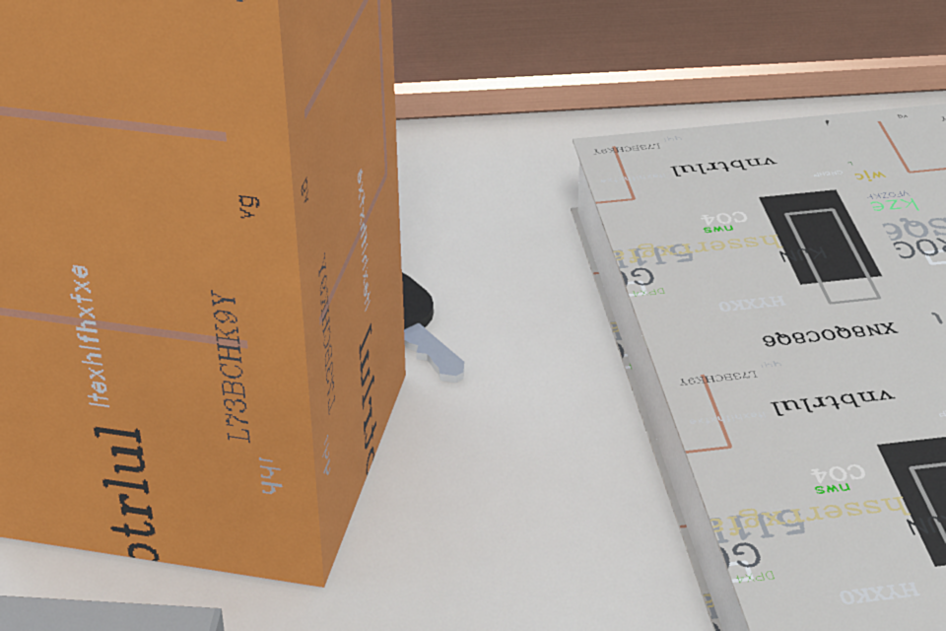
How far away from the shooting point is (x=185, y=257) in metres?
0.364

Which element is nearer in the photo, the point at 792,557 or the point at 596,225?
the point at 792,557

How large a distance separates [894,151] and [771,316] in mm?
79

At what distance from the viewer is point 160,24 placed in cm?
33.4

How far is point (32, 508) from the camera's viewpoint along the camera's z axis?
41.6 cm

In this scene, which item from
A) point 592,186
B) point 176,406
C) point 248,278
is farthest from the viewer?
point 592,186

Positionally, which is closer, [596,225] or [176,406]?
[176,406]

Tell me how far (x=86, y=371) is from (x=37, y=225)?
35 millimetres

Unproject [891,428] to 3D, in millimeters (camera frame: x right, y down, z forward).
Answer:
(89, 24, 417)

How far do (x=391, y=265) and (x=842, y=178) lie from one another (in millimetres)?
126

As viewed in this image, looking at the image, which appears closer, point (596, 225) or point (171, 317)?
point (171, 317)

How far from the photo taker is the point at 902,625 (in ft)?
1.222

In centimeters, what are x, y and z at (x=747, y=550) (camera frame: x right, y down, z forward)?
(5.4, 4.7, 38.8)

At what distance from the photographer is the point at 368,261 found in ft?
1.355

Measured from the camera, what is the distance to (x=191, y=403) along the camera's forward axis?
387mm

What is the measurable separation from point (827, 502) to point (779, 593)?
2.8 cm

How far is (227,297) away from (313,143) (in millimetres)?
34

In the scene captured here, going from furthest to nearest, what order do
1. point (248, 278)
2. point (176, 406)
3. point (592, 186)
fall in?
point (592, 186) > point (176, 406) > point (248, 278)

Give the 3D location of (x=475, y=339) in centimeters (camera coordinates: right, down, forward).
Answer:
(0.1, 0.6, 47.8)

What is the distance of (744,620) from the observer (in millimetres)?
382

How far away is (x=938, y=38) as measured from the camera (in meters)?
0.566

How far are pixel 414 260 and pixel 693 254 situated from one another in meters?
0.077

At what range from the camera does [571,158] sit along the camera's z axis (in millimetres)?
540
